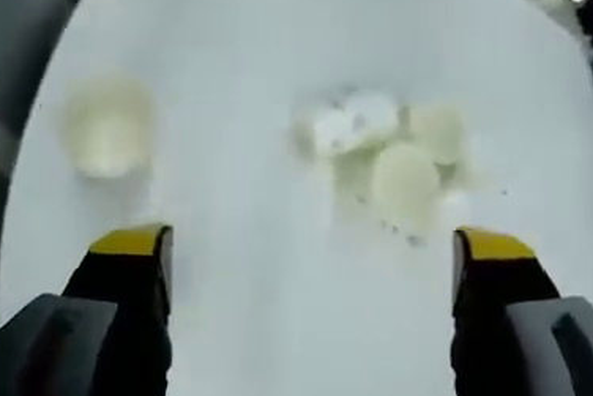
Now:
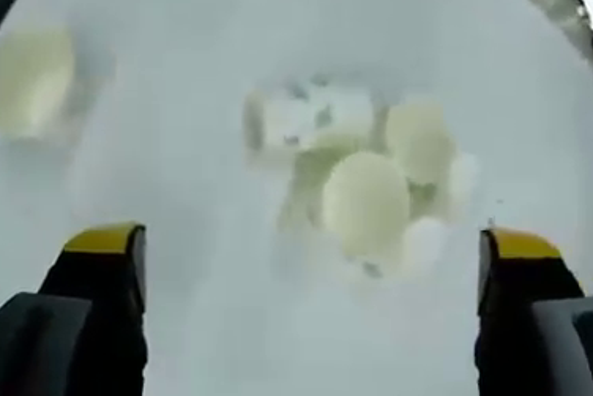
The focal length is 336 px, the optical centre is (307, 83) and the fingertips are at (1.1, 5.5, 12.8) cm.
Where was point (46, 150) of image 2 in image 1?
[123, 185]
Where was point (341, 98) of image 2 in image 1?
[369, 104]
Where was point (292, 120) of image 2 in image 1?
[335, 128]
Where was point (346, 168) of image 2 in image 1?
[387, 158]
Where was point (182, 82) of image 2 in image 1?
[231, 109]
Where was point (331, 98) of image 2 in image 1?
[361, 105]
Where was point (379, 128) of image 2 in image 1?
[403, 123]
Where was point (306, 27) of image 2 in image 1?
[325, 47]
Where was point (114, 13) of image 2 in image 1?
[157, 54]
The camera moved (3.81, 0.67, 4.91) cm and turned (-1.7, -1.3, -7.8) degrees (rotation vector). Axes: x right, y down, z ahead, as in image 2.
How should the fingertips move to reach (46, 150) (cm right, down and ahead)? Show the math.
In image 1: (123, 185)
Lens distortion: too large to triangulate
Estimated depth ≈ 20.3 cm
Right of the camera ≈ -20.7 cm
Down from the camera ≈ 5.3 cm
From the fingertips = (right, down, depth) − fingertips = (-20.7, 5.3, 20.3) − (1.1, 5.5, 12.8) = (-21.8, -0.2, 7.5) cm
Between the fingers? no
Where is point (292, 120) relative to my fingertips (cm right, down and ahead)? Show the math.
In image 1: (335, 128)
Lens distortion: small
Without the rotation = (335, 128) rotated by (1.7, 1.3, 7.8) degrees = (337, 122)
Disparity in x = 337 − 292 = 45 px
Pixels from centre = 337 − 307 = 30 px
Depth = (focal length × move right − pixels from centre × move ahead) / disparity = (336 × 3.81 − 30 × 4.91) / 45 = (1280.16 − 147.3) / 45 = 1132.86 / 45 = 25.2 cm
Right of the camera = (x − centre x) × depth / focal length = (292 − 307) × 25.2 / 336 = -1.1 cm
Down from the camera = (y − centre y) × depth / focal length = (120 − 83) × 25.2 / 336 = 2.8 cm
From the fingertips = (right, down, depth) − fingertips = (-1.1, 2.8, 25.2) − (1.1, 5.5, 12.8) = (-2.2, -2.7, 12.4) cm
Between the fingers? no
